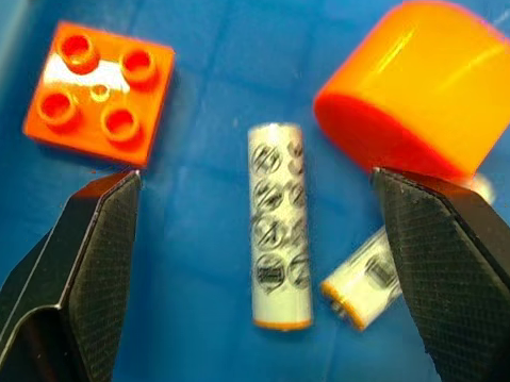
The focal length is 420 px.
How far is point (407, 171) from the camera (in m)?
0.095
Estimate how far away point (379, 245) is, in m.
0.103
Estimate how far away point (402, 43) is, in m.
0.091
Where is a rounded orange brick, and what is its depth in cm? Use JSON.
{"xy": [428, 87], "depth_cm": 8.7}
